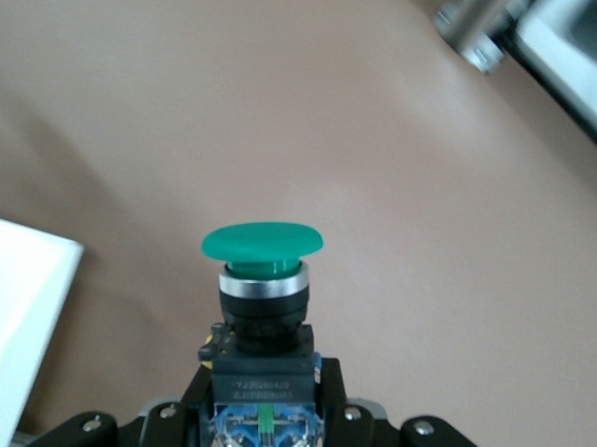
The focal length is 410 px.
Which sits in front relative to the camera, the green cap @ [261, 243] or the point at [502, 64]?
the green cap @ [261, 243]
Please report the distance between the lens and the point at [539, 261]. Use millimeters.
roughly 421 millimeters
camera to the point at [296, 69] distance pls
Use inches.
roughly 17.2 inches
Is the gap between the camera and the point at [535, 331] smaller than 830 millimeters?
yes
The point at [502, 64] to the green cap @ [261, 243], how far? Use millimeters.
roughly 441 millimeters
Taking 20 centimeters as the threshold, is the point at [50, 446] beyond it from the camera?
no
